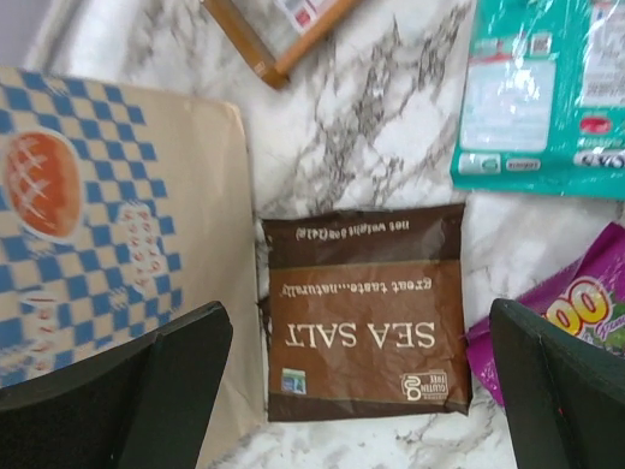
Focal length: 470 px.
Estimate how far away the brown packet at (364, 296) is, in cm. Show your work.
Physical size ≈ 15.1 cm
Endpoints: (360, 212), (371, 416)
Size in the image = sqrt((371 - 360)^2 + (416 - 212)^2) = 204 px
Depth = focal length * physical size / size in the image = 470 * 15.1 / 204 = 34.8 cm
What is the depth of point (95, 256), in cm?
24.3
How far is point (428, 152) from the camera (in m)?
0.36
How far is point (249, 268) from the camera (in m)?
0.40
